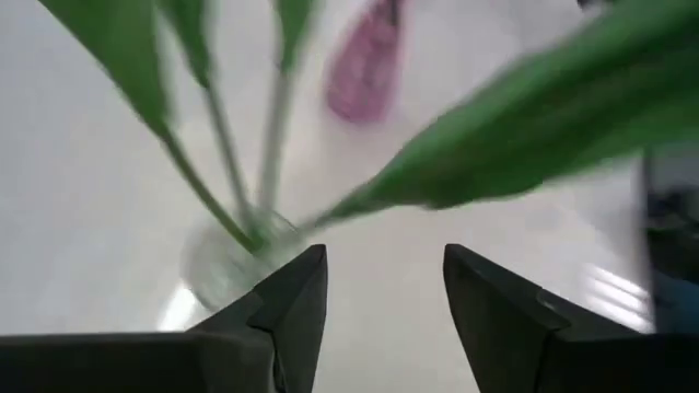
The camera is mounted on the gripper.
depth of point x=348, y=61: 32 centimetres
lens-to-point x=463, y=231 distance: 33 centimetres
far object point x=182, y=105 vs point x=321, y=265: point x=182, y=105
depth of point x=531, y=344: 6 centimetres
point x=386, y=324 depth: 27 centimetres
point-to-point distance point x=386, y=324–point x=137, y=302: 18 centimetres
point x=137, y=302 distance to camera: 24 centimetres
